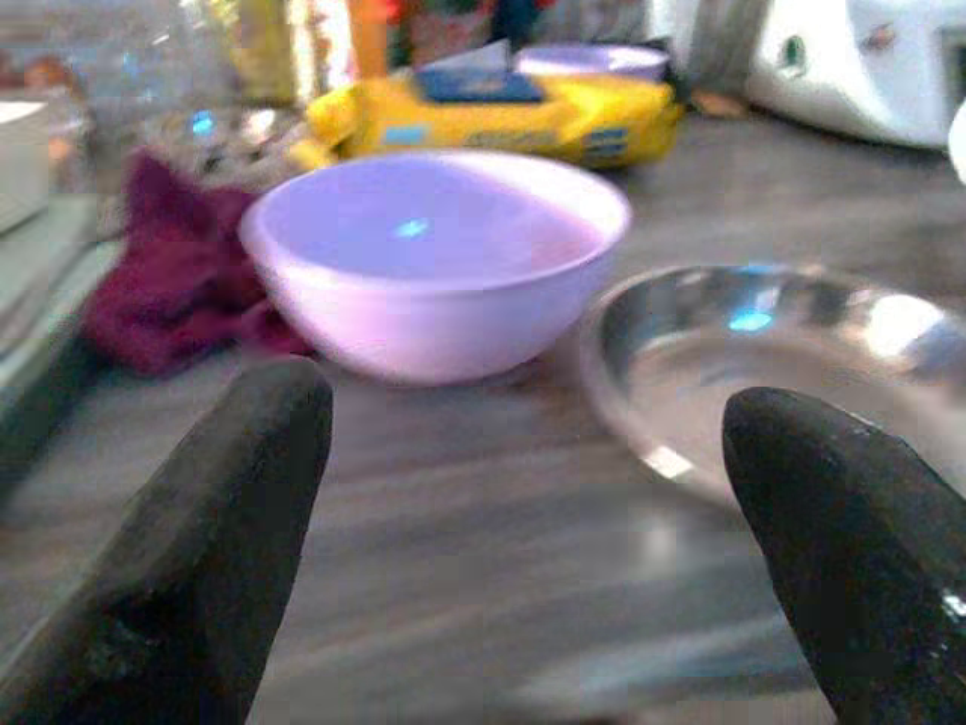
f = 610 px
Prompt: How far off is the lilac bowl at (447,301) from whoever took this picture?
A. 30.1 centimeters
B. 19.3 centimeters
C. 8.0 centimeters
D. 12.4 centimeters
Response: B.

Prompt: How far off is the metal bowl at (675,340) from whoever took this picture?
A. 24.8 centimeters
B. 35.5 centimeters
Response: A.

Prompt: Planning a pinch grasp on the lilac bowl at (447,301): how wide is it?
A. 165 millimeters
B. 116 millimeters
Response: B.

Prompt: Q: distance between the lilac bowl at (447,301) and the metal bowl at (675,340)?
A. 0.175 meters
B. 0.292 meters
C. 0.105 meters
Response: C.

